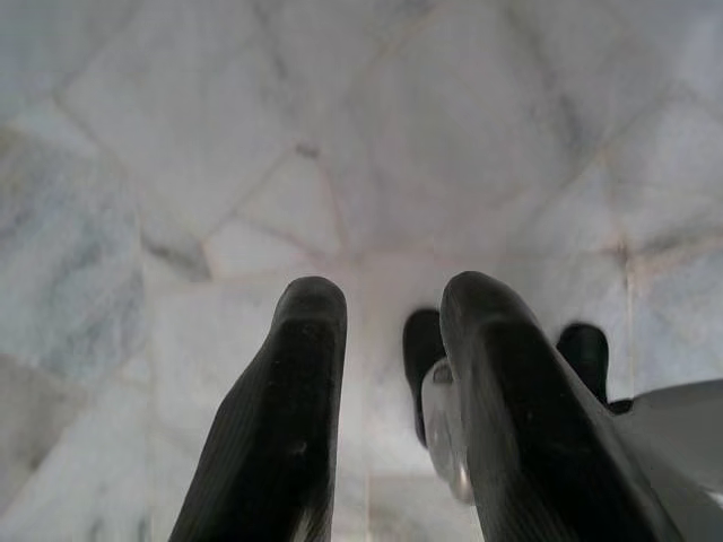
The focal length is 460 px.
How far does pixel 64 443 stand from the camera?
0.672 m

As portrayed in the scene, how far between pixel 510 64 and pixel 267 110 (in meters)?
0.343

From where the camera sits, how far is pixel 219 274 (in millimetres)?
656

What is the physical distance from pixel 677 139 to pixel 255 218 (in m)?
0.590

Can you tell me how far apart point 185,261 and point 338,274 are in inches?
8.68

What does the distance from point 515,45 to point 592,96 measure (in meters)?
0.126

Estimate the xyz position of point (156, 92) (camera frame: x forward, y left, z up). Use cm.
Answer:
(65.9, 30.2, 25.8)

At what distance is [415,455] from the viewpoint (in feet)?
2.101

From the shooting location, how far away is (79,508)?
673 millimetres

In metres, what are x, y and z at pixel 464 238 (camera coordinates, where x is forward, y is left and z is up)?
(0.637, -0.136, 0.044)

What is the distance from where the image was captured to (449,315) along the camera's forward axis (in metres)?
0.096

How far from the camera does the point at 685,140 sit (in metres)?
0.624

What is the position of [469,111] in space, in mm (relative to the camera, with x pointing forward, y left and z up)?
(635, -142, 221)

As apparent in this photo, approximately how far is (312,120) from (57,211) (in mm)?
397

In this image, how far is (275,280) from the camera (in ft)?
2.138

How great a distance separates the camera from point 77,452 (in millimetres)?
671

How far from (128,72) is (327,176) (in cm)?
33.0

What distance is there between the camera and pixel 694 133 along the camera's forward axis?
623mm
